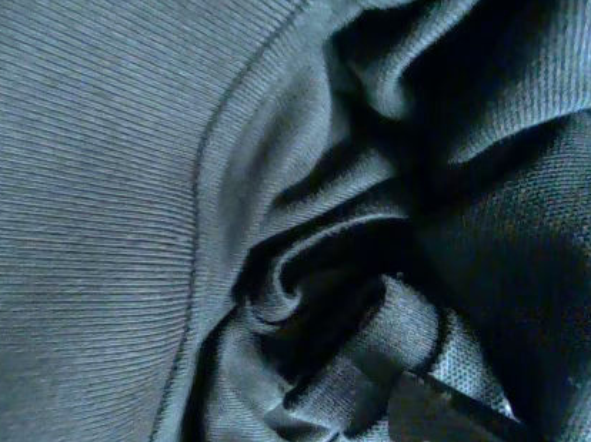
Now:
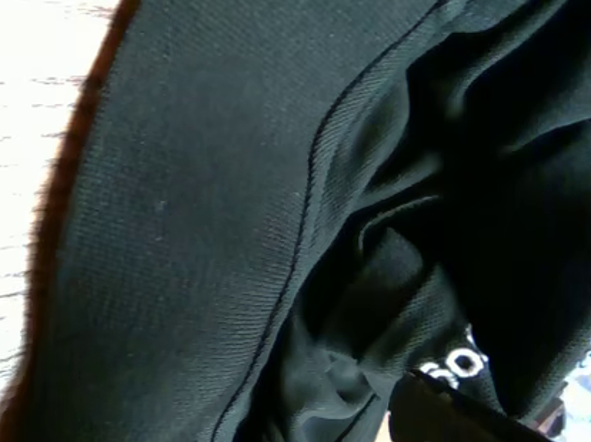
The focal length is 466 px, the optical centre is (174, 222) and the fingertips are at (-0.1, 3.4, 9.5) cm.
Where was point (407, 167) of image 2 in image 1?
[341, 172]
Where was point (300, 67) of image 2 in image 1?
[155, 74]
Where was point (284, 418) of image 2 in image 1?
out of view
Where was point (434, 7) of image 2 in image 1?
out of view
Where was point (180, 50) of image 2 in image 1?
out of view
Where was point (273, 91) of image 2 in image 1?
[127, 111]
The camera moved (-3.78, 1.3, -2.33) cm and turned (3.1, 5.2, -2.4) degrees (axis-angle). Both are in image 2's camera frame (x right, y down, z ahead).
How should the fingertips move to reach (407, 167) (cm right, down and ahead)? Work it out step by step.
Same point in image 1: (341, 172)
Lens distortion: small
Corrected for the turn = (341, 172) rotated by (-3.1, -5.2, 2.4) degrees = (295, 204)
Disparity in x = 295 − 407 = -112 px
Pixels from centre = 295 − 174 = 121 px
Depth = (focal length × move right − pixels from centre × move ahead) / disparity = (466 × (-3.78) − 121 × (-2.33)) / (-112) = (-1761.48 − (-281.93)) / (-112) = -1479.55 / (-112) = 13.2 cm
Right of the camera = (x − centre x) × depth / focal length = (407 − 174) × 13.2 / 466 = 6.6 cm
Down from the camera = (y − centre y) × depth / focal length = (167 − 222) × 13.2 / 466 = -1.6 cm
From the fingertips = (right, down, depth) − fingertips = (6.6, -1.6, 13.2) − (-0.1, 3.4, 9.5) = (6.7, -5.0, 3.7) cm
Between the fingers? no
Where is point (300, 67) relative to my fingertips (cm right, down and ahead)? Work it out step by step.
Same point in image 1: (155, 74)
Lens distortion: small
Corrected for the turn = (155, 74) rotated by (-3.1, -5.2, 2.4) degrees = (119, 99)
Disparity in x = 119 − 300 = -181 px
Pixels from centre = 119 − 174 = -55 px
Depth = (focal length × move right − pixels from centre × move ahead) / disparity = (466 × (-3.78) − (-55) × (-2.33)) / (-181) = (-1761.48 − 128.15) / (-181) = -1889.63 / (-181) = 10.4 cm
Right of the camera = (x − centre x) × depth / focal length = (300 − 174) × 10.4 / 466 = 2.8 cm
Down from the camera = (y − centre y) × depth / focal length = (67 − 222) × 10.4 / 466 = -3.5 cm
From the fingertips = (right, down, depth) − fingertips = (2.8, -3.5, 10.4) − (-0.1, 3.4, 9.5) = (2.9, -6.9, 0.9) cm
Between the fingers? no
